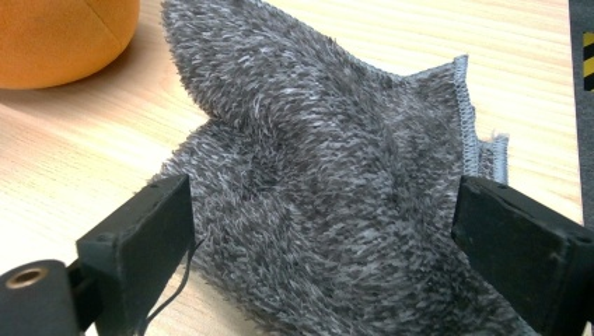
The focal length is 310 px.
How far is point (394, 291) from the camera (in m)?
0.096
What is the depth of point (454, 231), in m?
0.090
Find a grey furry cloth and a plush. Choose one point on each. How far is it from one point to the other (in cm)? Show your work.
Grey furry cloth: at (335, 147), depth ≈ 10.8 cm
Plush: at (65, 37), depth ≈ 14.7 cm
Difference in the image plane ≈ 13.8 cm
Depth difference = 14.7 - 10.8 = 3.9 cm
Distance = sqrt(difference in the image plane^2 + depth difference^2) = sqrt(13.8^2 + 3.9^2) = 14.3 cm
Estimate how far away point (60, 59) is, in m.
0.154
